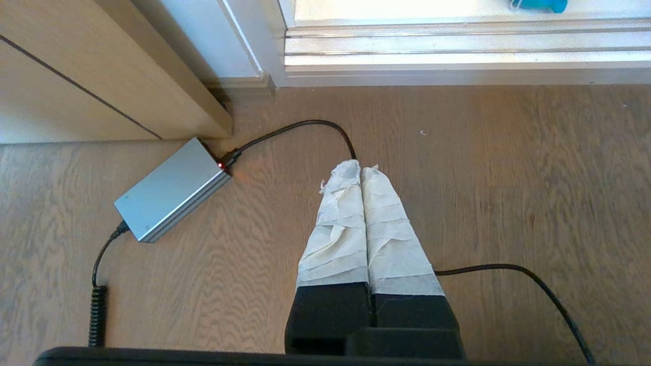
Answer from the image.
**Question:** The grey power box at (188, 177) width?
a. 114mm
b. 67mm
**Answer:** a.

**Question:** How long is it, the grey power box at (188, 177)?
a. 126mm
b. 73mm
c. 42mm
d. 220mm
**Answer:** d.

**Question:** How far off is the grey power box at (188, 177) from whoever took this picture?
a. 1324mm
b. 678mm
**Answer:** b.

